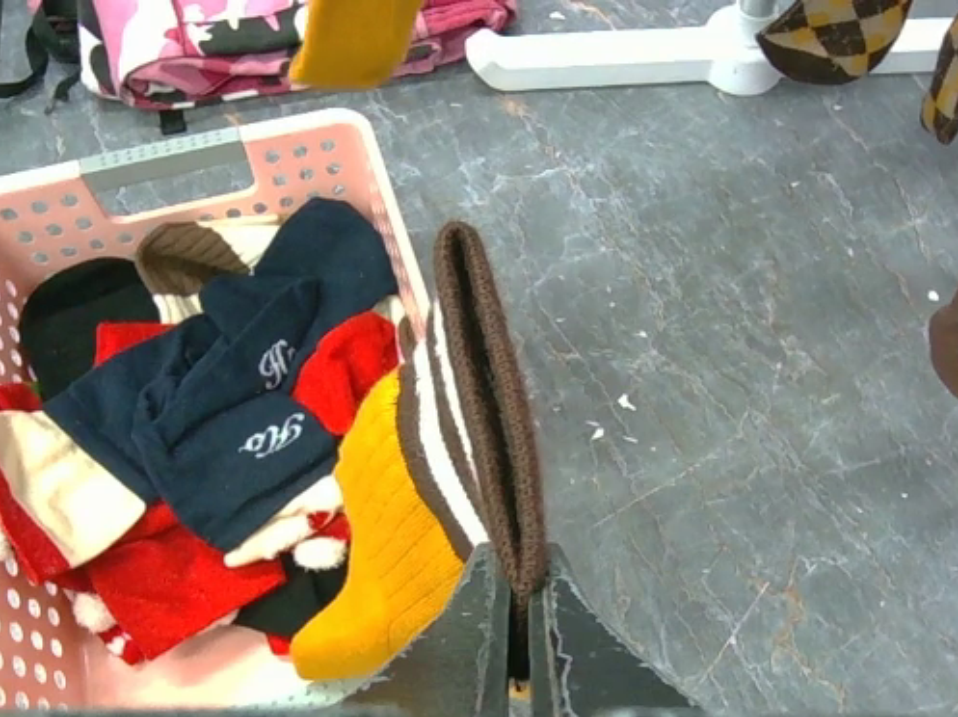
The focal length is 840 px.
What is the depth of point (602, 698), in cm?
8.0
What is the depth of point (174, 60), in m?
0.506
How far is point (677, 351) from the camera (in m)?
0.476
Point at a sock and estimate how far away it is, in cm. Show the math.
Location: (827, 39)
Endpoints: (760, 42), (893, 42)
Apparent size = 893 - 760 = 133 px
True size: about 8.1 cm
Distance = focal length * true size / apparent size = 840 * 8.1 / 133 = 51.2 cm
